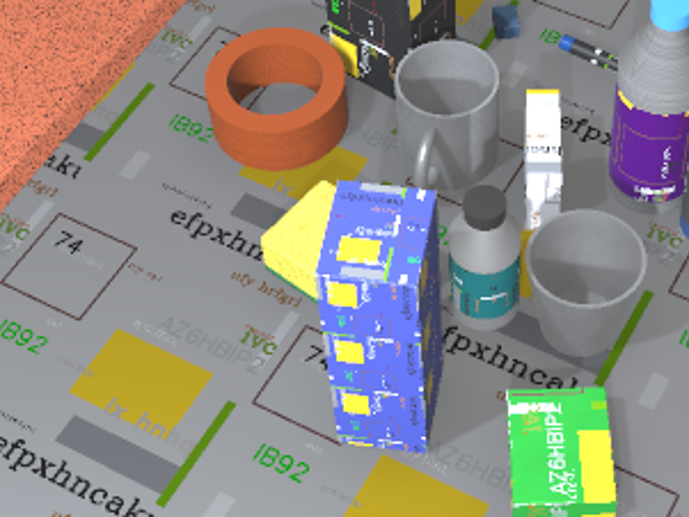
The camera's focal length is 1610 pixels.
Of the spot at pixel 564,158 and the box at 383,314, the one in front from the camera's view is the box at 383,314.
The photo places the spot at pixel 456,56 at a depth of 4 feet.
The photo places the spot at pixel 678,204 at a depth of 4 feet.
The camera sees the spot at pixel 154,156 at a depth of 4 feet.
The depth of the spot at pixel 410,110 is 4 feet.
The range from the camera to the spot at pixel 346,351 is 3 feet.
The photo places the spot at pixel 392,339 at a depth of 3 feet.
